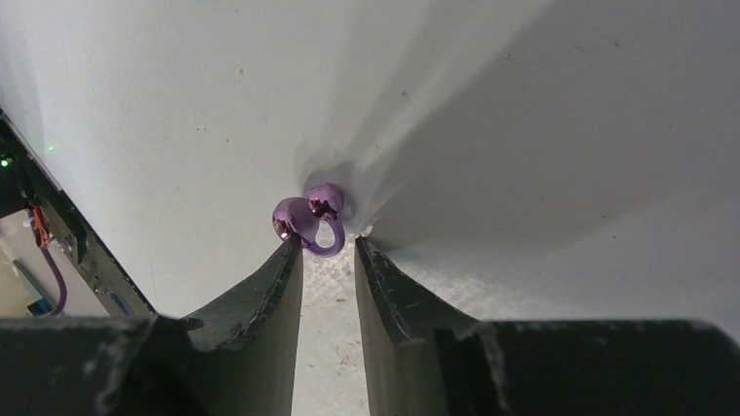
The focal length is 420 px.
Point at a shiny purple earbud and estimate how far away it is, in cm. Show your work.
Position in the image: (300, 213)
Endpoints: (272, 221), (340, 219)
Span in pixels = √((340 - 272)² + (221 - 219)²) = 68 px
Physical span ≈ 2.5 cm
Distance = focal length × physical span / span in pixels = 420 × 2.5 / 68 = 15.4 cm
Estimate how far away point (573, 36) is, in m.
0.084
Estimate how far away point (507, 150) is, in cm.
10.3
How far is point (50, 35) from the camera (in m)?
0.245
